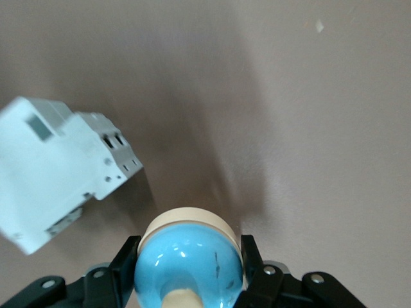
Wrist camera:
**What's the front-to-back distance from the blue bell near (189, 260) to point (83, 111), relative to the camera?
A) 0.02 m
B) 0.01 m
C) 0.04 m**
C)

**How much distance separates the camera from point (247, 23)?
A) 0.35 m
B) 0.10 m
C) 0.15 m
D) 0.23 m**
C)

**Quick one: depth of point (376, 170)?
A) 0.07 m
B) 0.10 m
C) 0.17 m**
C)

